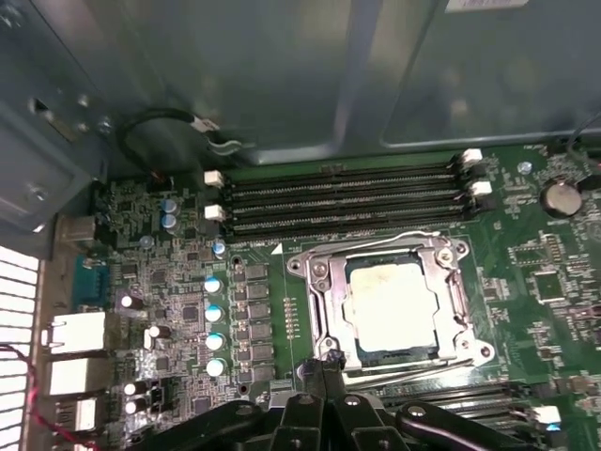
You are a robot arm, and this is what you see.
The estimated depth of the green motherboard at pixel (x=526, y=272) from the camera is 8.2 inches.
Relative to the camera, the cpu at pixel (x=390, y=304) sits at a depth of 7.6 inches.
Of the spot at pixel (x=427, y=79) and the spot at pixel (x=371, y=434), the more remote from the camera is the spot at pixel (x=427, y=79).
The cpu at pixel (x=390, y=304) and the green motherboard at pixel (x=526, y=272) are 3.3 inches apart.
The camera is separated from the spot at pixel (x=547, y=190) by 8.6 inches.
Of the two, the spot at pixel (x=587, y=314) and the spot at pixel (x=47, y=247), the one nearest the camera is the spot at pixel (x=47, y=247).
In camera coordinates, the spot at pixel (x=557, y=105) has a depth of 7.9 inches.
